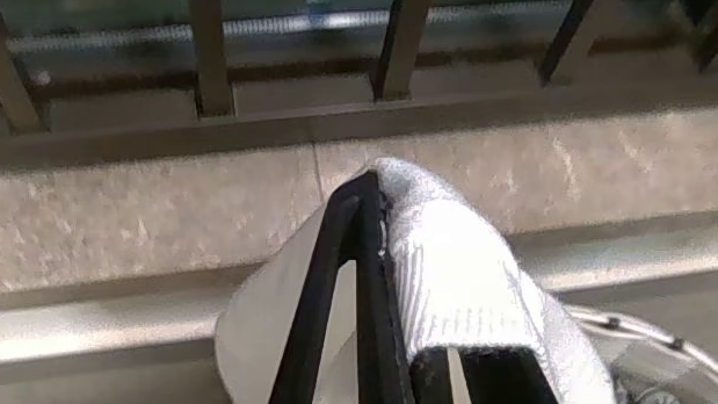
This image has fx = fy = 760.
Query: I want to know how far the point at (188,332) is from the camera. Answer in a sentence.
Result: Looking through the camera, the point at (188,332) is about 28.5 in away.
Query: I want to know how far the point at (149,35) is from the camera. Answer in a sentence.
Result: Looking through the camera, the point at (149,35) is about 21.3 in away.
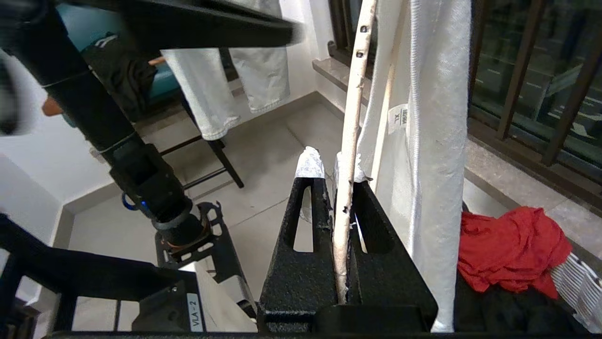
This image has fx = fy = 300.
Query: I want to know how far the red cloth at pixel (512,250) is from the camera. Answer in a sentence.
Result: Looking through the camera, the red cloth at pixel (512,250) is about 22.4 in away.
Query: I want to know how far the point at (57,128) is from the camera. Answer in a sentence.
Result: Looking through the camera, the point at (57,128) is about 52.4 in away.
